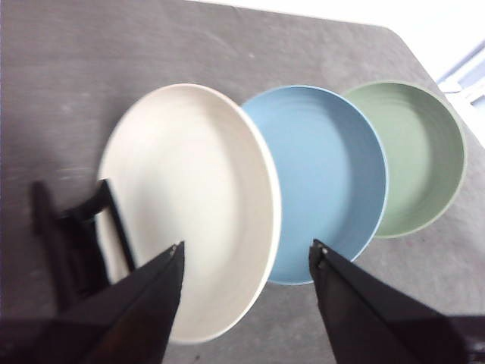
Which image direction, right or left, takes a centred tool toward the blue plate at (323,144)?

right

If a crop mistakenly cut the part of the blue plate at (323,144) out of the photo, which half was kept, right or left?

left

